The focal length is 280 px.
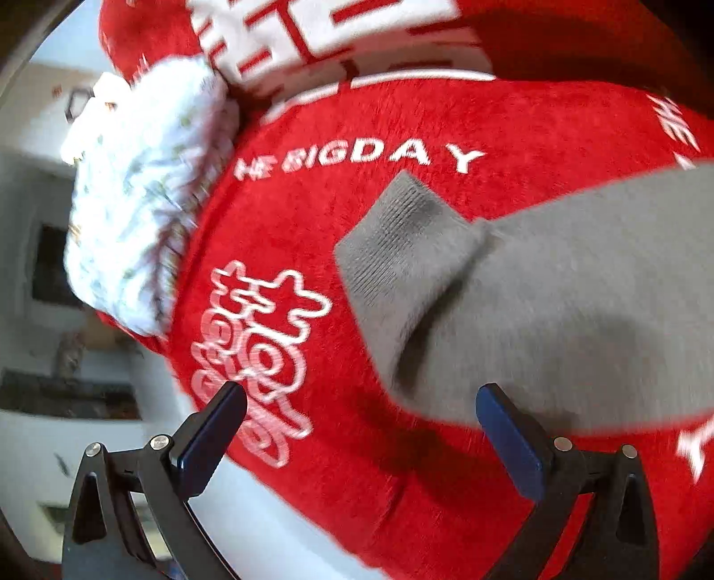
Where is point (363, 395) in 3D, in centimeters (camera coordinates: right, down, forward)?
(0.2, 5.3, 15.6)

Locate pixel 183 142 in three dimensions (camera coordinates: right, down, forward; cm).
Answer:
(-24.1, -22.1, 27.1)

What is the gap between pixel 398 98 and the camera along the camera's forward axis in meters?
0.19

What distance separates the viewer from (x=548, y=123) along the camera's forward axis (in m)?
0.12

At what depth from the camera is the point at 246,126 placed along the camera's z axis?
32.5 centimetres

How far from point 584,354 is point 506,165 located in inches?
4.79

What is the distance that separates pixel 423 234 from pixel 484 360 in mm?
69

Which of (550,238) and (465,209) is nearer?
(550,238)

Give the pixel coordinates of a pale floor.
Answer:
(54, 446)

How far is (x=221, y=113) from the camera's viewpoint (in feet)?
0.94

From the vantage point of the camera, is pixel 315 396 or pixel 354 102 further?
pixel 354 102

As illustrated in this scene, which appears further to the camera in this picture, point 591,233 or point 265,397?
point 265,397

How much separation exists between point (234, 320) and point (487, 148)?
0.24m

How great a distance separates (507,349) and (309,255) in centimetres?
14.3

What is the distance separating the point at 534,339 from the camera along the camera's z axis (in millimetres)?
101

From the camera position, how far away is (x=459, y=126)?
0.16 meters

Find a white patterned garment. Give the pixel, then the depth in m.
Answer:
(134, 201), 0.276 m

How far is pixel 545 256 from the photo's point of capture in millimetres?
105

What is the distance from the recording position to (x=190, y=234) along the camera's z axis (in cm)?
30.9
